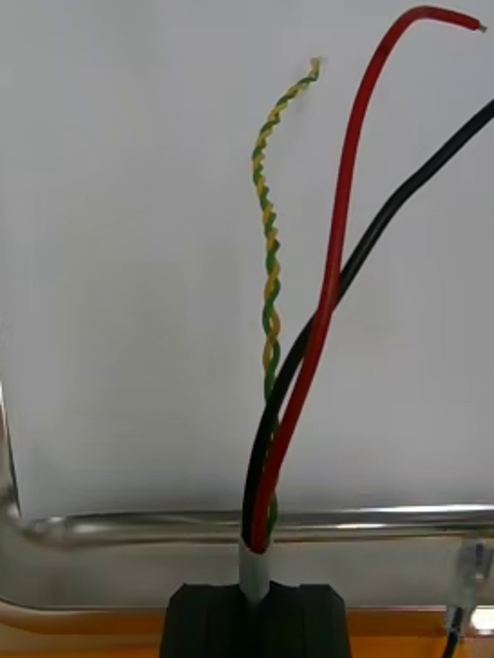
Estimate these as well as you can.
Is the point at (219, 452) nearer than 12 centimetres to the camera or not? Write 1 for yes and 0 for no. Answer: 0
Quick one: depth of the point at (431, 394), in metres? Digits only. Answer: 0.217
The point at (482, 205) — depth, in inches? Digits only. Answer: 7.6
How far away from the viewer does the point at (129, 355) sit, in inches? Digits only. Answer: 8.6
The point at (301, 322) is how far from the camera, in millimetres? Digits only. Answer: 211
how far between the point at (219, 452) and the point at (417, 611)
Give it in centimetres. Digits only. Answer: 7.5
